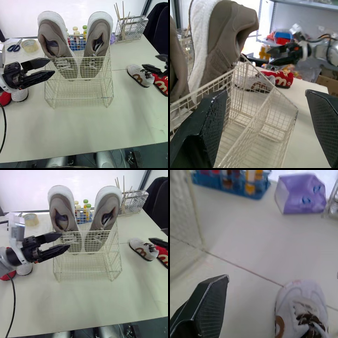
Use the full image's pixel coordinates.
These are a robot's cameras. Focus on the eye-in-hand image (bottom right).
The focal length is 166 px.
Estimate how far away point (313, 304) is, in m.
0.234
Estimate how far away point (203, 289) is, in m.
0.074
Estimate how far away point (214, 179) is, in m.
0.459
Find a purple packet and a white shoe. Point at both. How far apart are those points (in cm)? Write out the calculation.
Purple packet: at (299, 193), depth ≈ 40.3 cm
White shoe: at (299, 312), depth ≈ 21.0 cm
Gap in the image plane ≈ 24.6 cm
Depth gap = 40.3 − 21.0 = 19.3 cm
Total distance = √(gap in the image plane² + depth gap²) = √(24.6² + 19.3²) = 31.3 cm
